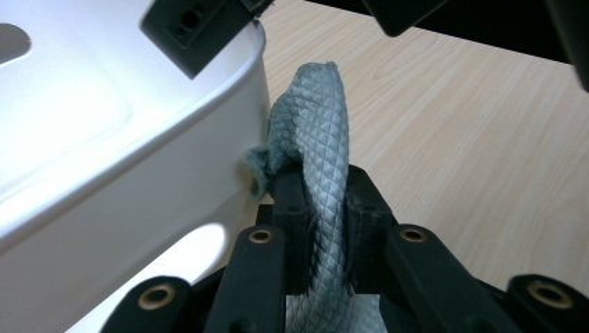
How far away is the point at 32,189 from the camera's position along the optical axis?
0.837ft

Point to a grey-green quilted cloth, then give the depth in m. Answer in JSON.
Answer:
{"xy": [316, 132], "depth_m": 0.091}

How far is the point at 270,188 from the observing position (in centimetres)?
10.5

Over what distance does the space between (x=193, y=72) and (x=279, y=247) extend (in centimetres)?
6.5

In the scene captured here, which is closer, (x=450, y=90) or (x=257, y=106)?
(x=257, y=106)

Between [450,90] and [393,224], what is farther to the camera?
[450,90]

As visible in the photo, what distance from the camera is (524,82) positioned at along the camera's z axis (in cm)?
29.6

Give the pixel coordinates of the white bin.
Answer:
(140, 139)

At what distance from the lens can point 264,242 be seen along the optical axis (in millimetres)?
68

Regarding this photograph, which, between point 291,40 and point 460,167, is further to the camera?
point 291,40

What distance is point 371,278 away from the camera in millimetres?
79

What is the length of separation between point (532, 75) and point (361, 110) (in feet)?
0.59

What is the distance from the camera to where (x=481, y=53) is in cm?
33.5

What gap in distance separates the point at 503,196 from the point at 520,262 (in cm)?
5.0

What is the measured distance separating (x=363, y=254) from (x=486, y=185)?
0.19m

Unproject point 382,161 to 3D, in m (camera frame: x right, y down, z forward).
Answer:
(0.072, -0.004, 0.247)

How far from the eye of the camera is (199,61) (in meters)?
0.10

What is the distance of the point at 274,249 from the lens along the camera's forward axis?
0.07 metres

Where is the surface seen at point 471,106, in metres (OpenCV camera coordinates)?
(0.166, -0.057, 0.281)
